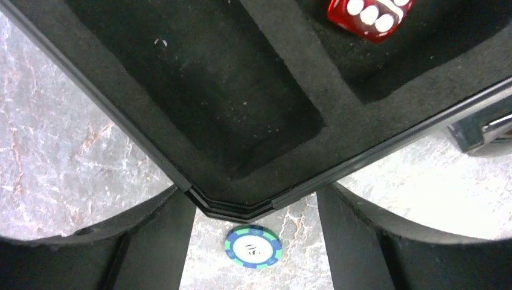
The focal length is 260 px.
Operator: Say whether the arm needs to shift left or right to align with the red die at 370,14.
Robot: I'd say right.
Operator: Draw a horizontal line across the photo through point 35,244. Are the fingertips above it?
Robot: Yes.
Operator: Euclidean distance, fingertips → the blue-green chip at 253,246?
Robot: That's about 0.06 meters.
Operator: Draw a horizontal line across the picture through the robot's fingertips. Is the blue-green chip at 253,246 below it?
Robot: Yes.
